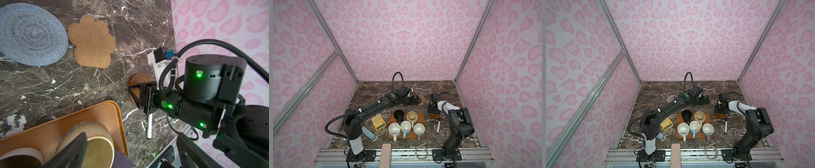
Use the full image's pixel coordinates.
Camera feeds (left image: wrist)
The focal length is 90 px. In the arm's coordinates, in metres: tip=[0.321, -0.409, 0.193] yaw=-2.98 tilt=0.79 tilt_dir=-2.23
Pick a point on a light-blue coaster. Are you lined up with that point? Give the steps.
Light-blue coaster: pixel (30, 34)
Where the gripper would land, going straight down: (88, 109)
Gap right in the picture ≈ -0.105 m
Gap up in the picture ≈ 0.142 m
Picture right, in the arm's axes = (cos(yaw), sin(yaw)) = (cos(-2.98), sin(-2.98)) = (-0.987, -0.161)
Picture up, in the arm's axes = (-sin(yaw), cos(yaw)) = (0.161, -0.987)
Move = gap right × picture right + gap up × picture up = -0.105 × (-0.987, -0.161) + 0.142 × (0.161, -0.987) = (0.126, -0.123) m
New position = tip + move = (0.321, -0.409) + (0.126, -0.123) = (0.447, -0.532) m
Length of the move = √(0.126² + (-0.123)²) = 0.176 m
Lined up (within 0.02 m)? 0.176 ≥ 0.02, so no
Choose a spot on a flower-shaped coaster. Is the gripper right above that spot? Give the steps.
Flower-shaped coaster: pixel (91, 42)
Where the gripper would land, going straight down: (88, 109)
Gap right in the picture ≈ 0.005 m
Gap up in the picture ≈ 0.156 m
Picture right, in the arm's axes = (cos(yaw), sin(yaw)) = (cos(-2.98), sin(-2.98)) = (-0.987, -0.161)
Picture up, in the arm's axes = (-sin(yaw), cos(yaw)) = (0.161, -0.987)
Move = gap right × picture right + gap up × picture up = 0.005 × (-0.987, -0.161) + 0.156 × (0.161, -0.987) = (0.020, -0.155) m
New position = tip + move = (0.321, -0.409) + (0.020, -0.155) = (0.341, -0.564) m
Length of the move = √(0.020² + (-0.155)²) = 0.156 m
Lined up (within 0.02 m)? 0.156 ≥ 0.02, so no
